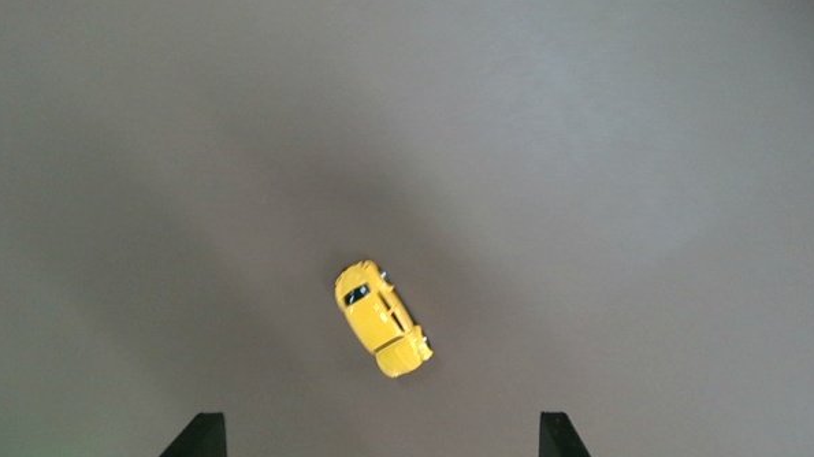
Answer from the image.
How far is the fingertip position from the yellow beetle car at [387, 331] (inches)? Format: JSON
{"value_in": 11.1}

